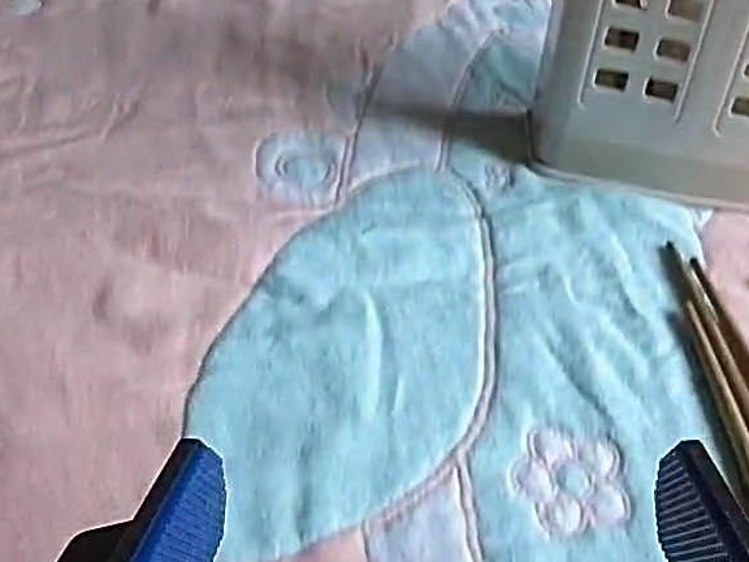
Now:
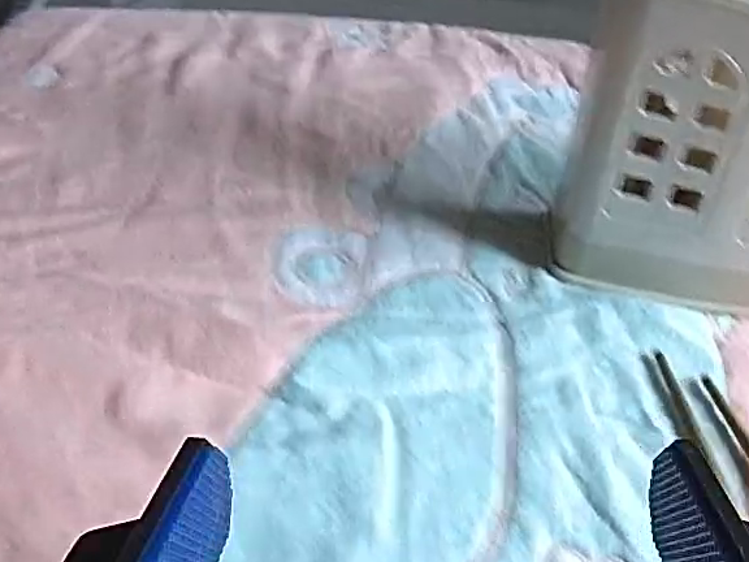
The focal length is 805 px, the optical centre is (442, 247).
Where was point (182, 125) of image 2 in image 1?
[165, 43]
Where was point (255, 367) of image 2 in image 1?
[239, 262]
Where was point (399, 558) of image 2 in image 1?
[384, 439]
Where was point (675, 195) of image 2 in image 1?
[651, 87]
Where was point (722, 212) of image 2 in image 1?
[698, 104]
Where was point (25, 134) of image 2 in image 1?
[10, 60]
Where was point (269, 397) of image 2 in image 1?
[254, 289]
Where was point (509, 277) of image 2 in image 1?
[489, 173]
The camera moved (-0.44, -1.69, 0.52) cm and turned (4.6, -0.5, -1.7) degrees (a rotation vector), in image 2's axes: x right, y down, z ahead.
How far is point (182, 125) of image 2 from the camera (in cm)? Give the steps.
In image 1: (165, 43)
Lens distortion: too large to triangulate
Estimated depth ≈ 42.3 cm
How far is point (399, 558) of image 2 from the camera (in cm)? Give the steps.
In image 1: (384, 439)
Lens distortion: too large to triangulate
Estimated depth ≈ 23.2 cm
